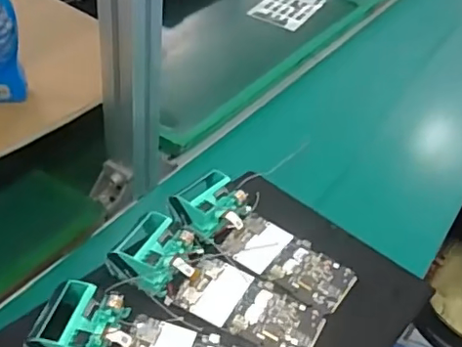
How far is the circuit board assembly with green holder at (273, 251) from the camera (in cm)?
56.7
